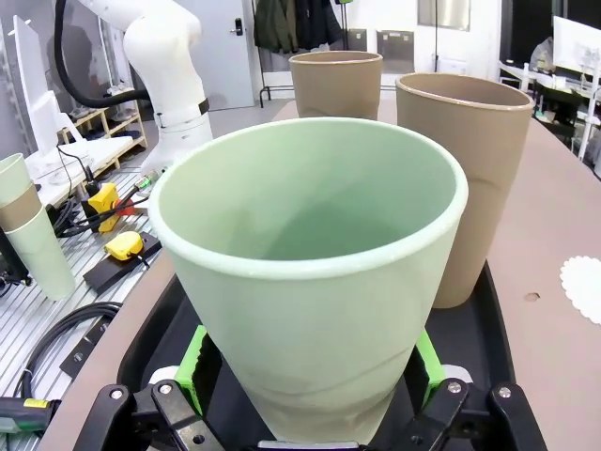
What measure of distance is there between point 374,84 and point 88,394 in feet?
1.125

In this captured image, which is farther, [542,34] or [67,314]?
[542,34]

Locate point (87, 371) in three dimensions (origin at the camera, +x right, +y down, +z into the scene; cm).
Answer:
(-16.7, 10.5, 21.5)

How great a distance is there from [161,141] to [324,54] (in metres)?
0.444

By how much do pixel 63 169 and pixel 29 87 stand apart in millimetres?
283

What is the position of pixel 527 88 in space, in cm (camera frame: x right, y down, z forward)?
(179.7, -117.7, 211.4)

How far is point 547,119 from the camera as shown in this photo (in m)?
2.029

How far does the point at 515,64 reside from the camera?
2.432m

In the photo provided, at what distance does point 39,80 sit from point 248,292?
1.151 meters

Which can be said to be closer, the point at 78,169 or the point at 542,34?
the point at 78,169

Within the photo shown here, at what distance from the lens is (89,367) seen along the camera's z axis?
21.8 cm

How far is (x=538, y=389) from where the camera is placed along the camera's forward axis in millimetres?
176

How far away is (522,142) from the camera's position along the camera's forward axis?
15.8cm

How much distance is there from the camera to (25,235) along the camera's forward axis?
1.281 ft

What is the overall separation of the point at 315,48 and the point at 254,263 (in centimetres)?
393.5

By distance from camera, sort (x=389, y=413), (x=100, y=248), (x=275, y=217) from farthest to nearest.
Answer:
(x=100, y=248), (x=389, y=413), (x=275, y=217)

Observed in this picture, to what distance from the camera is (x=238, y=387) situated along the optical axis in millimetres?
207

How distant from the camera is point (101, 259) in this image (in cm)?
56.2

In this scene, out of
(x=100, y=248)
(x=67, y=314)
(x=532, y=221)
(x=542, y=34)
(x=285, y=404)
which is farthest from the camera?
(x=542, y=34)

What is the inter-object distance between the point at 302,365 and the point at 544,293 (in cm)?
26.9

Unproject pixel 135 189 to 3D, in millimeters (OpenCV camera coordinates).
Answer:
(-337, -96, 632)

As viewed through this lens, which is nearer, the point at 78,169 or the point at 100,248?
the point at 100,248

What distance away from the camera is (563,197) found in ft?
1.170
